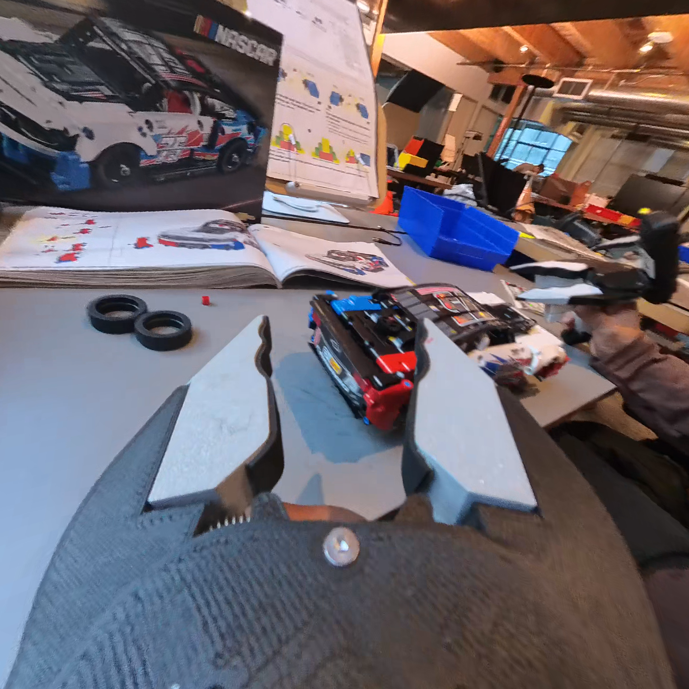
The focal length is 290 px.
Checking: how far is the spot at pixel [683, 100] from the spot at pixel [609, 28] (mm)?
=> I get 1670 mm.
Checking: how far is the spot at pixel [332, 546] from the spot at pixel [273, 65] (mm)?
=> I get 545 mm.
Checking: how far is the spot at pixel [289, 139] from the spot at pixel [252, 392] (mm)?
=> I get 626 mm.
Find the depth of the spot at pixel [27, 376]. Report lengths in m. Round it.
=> 0.20 m or so.
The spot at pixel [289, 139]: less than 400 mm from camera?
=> no
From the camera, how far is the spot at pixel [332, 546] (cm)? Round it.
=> Looks like 5 cm.
